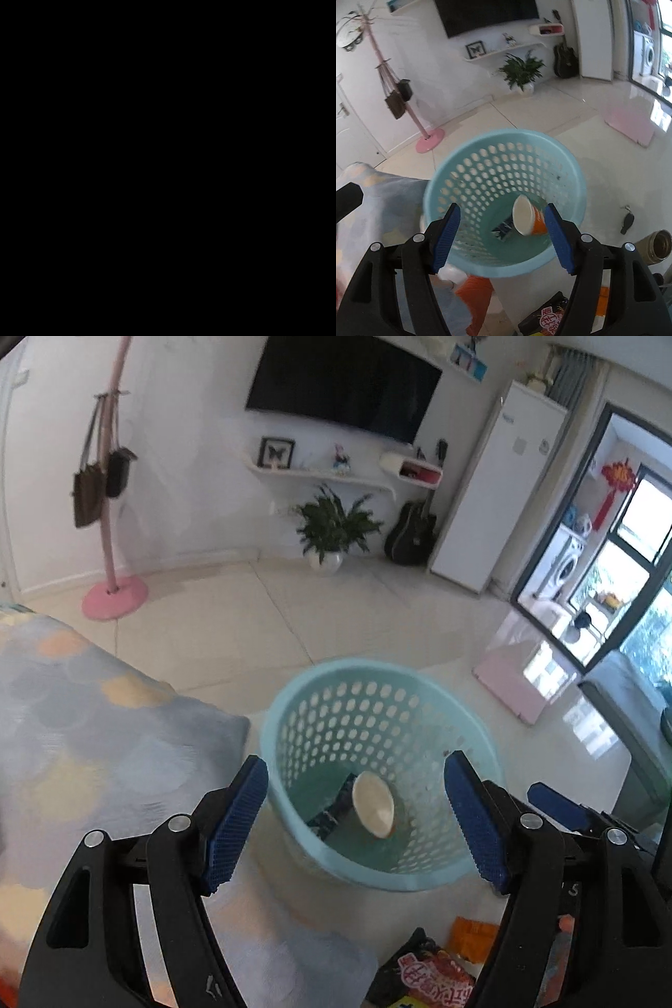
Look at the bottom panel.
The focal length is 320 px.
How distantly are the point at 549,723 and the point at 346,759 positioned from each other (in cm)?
68.2

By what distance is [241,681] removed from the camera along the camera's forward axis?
1140 mm

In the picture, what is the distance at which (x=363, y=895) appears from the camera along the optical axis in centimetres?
38.1

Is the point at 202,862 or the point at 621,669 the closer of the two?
the point at 202,862

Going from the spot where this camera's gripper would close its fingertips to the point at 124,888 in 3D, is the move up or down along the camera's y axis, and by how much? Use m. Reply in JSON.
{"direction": "down", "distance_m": 0.020}

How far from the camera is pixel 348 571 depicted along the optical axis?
196.0 centimetres

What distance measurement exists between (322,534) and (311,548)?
14.3cm

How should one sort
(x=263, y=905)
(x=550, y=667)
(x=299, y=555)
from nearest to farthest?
(x=263, y=905)
(x=550, y=667)
(x=299, y=555)

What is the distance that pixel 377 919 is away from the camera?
1.169 feet

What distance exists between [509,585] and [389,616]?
4.376 feet

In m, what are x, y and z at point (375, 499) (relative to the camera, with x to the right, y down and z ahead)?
(0.245, -1.126, 1.849)

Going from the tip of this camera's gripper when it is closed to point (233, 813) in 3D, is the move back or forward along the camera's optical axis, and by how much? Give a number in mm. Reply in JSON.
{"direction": "back", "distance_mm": 46}

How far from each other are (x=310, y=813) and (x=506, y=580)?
8.262 feet

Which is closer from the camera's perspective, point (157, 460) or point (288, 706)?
point (288, 706)

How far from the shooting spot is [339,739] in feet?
1.493

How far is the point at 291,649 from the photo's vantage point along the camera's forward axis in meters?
1.322

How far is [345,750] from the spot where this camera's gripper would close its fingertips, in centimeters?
35.5

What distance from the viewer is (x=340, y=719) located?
1.398 feet

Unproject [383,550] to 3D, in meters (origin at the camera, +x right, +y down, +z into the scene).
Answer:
(0.345, -0.897, 2.226)

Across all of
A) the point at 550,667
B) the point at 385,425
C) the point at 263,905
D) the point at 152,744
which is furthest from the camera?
the point at 385,425

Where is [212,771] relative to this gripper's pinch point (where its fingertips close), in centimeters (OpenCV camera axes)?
(-8.2, 2.1, 4.3)

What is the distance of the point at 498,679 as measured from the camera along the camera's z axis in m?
0.857

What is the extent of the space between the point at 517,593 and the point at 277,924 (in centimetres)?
281.7

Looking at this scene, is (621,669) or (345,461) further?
(345,461)

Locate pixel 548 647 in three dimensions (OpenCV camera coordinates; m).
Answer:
(1.668, -0.200, 2.108)

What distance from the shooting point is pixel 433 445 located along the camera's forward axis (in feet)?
5.497

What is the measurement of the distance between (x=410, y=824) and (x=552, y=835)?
16.23 inches
